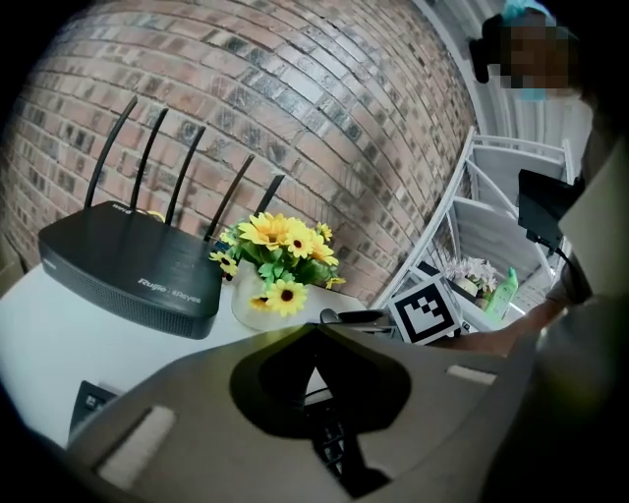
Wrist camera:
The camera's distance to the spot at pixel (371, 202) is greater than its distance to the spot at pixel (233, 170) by 175 millimetres.
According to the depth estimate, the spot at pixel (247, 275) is 198 millimetres from the camera.
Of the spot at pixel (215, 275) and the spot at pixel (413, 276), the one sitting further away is the spot at pixel (413, 276).
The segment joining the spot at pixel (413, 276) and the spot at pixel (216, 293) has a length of 728 millimetres.
